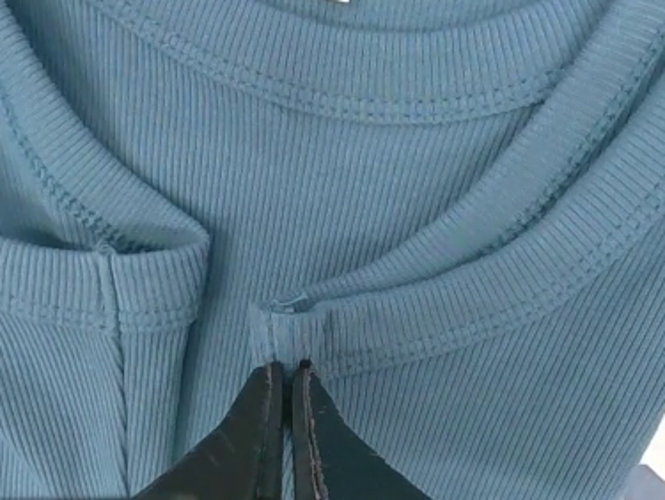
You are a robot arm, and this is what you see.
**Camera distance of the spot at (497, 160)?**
153 mm

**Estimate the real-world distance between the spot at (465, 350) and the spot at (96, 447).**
97 mm

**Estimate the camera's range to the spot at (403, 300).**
159 mm

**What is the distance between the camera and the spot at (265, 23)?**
158 mm

